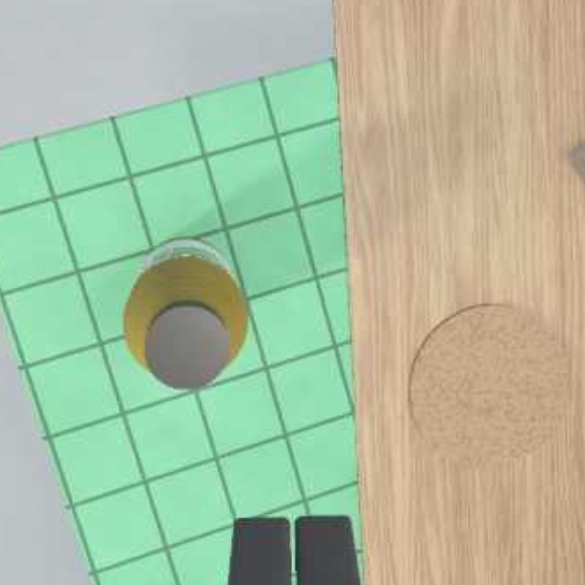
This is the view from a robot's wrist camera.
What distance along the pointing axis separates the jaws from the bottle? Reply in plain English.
Measured along the approach axis, the fingertips are short of the bottle by 131 millimetres.

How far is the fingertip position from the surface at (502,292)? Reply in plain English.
Straight-line range from the fingertips to the surface at (502,292): 321 millimetres.

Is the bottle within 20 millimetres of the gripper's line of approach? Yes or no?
no

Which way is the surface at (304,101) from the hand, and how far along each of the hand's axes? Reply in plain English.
The fingertips will meet the surface at (304,101) after a gripper-frame move of 12 millimetres right, 54 millimetres up and 294 millimetres forward.

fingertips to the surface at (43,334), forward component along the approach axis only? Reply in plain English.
The fingertips would come level with the surface at (43,334) after a forward move of 254 millimetres.

